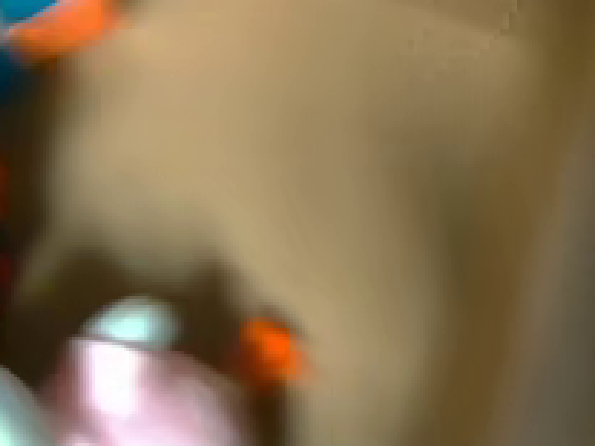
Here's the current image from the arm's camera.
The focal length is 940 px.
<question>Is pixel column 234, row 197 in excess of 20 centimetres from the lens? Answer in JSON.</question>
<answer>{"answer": true}</answer>
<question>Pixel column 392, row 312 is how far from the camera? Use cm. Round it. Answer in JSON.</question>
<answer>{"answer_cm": 24}</answer>
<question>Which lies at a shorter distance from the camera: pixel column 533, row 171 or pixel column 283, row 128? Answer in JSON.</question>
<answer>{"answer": "pixel column 533, row 171"}</answer>
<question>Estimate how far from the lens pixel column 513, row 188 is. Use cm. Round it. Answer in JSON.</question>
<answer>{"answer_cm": 23}</answer>
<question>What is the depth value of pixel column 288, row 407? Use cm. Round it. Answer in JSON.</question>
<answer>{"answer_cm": 23}</answer>
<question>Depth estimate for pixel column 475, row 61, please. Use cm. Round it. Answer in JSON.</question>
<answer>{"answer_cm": 25}</answer>
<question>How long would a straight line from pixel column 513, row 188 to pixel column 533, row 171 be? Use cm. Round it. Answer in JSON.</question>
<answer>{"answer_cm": 2}</answer>
